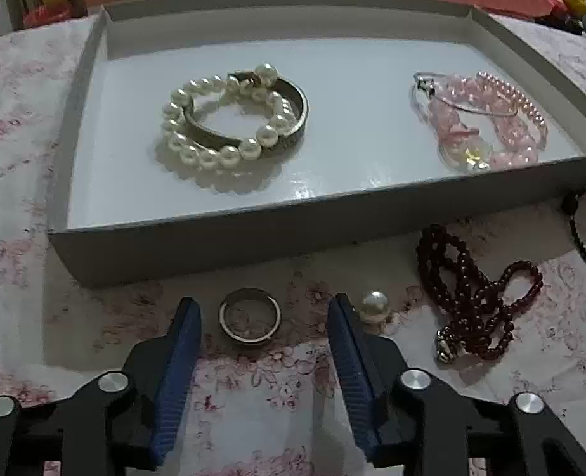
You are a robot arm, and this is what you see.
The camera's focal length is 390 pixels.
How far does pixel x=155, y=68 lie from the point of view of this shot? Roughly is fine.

about 0.22 m

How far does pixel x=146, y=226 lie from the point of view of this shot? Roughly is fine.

about 0.11 m

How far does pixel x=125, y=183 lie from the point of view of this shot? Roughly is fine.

about 0.16 m

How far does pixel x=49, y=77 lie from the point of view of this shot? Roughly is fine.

about 0.22 m

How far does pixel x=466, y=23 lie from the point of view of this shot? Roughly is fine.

about 0.30 m

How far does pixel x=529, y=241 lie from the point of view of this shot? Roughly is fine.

about 0.17 m

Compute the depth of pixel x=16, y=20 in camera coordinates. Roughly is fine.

about 1.40 m

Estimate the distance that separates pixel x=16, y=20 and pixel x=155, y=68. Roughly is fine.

about 2.02 m

